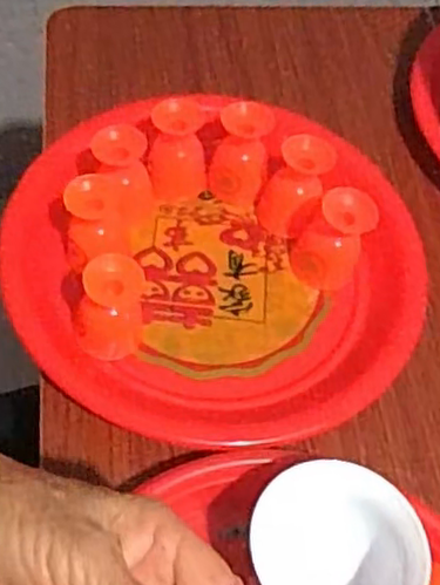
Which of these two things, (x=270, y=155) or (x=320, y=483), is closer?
(x=320, y=483)

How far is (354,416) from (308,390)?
31 millimetres

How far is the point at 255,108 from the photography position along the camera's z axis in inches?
20.64

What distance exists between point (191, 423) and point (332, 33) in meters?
0.388

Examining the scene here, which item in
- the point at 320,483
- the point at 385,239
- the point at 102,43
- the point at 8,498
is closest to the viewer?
the point at 8,498

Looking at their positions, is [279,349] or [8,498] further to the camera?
[279,349]

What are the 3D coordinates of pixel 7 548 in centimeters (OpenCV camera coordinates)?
(-7.6, 9.2, 27.4)

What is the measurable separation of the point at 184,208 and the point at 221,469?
194mm

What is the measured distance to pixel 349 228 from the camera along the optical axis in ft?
1.564

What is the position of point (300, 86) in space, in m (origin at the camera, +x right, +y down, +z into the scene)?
(0.066, -0.171, 0.656)

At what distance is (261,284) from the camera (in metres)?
0.506

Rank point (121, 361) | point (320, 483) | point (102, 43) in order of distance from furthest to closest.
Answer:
point (102, 43) → point (121, 361) → point (320, 483)

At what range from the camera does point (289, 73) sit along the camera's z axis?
650 mm

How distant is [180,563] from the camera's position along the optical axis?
29.5 centimetres

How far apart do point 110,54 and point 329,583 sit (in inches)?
17.79

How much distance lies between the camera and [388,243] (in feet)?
1.684

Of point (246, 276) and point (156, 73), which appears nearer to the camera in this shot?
point (246, 276)

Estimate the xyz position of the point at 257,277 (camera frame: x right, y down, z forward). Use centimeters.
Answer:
(2.4, -1.0, 51.0)

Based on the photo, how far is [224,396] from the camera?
1.516ft

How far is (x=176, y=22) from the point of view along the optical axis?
64.4 cm

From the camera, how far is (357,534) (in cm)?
40.5

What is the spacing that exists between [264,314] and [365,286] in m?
0.067

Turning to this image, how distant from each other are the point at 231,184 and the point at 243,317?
100mm
